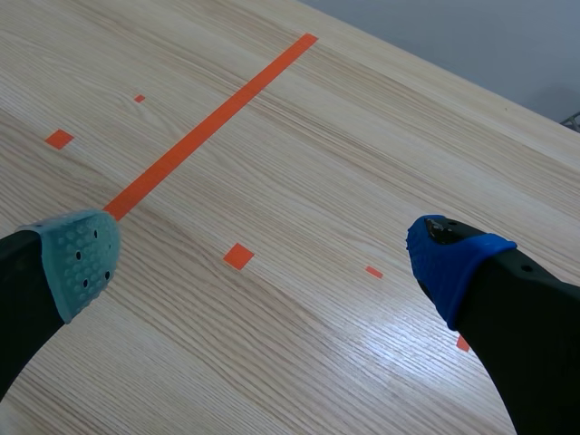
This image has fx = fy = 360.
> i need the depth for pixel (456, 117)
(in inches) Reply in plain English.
Along the camera's viewing axis, pixel (456, 117) is 17.5 inches out.
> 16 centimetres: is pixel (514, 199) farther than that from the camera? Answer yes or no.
yes
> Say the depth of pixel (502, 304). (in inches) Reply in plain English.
The camera is separated from pixel (502, 304) by 3.0 inches.
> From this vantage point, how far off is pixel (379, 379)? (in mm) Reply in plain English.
Pixel (379, 379) lies at roughly 277 millimetres from the camera.
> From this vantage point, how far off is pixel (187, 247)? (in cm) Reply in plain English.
In camera coordinates, pixel (187, 247) has a depth of 30.6 centimetres.
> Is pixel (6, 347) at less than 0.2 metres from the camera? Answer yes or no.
yes
